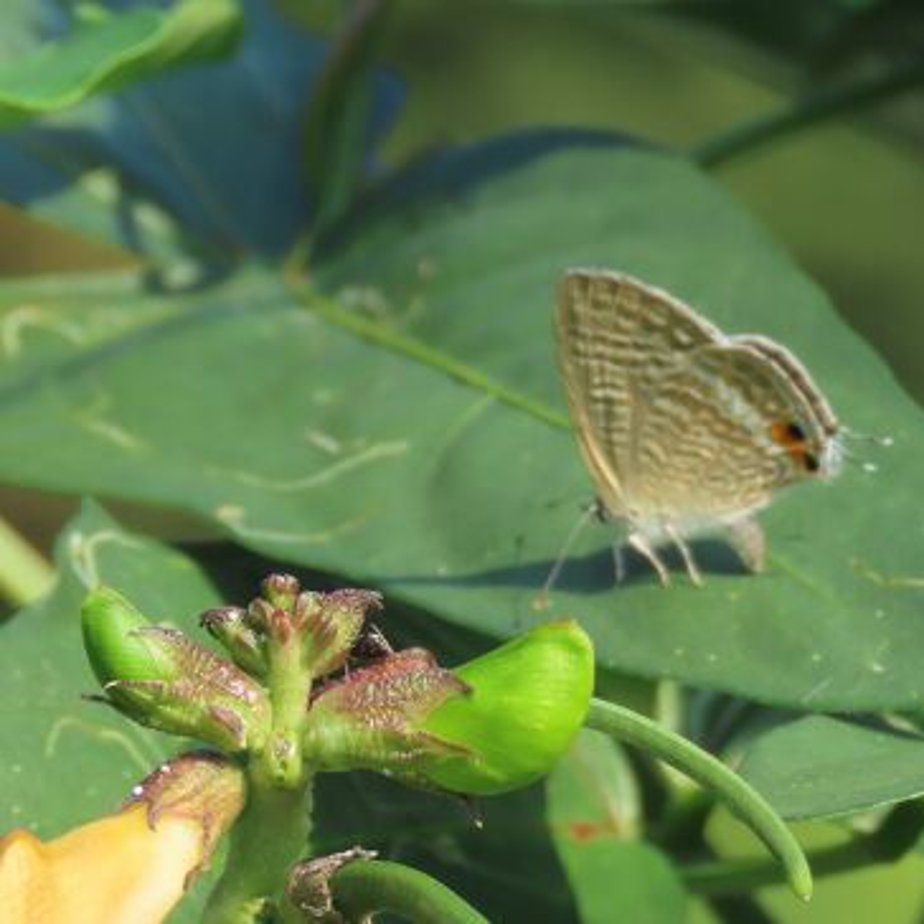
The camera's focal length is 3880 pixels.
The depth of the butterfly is 229 mm.
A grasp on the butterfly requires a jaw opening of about 19 mm.
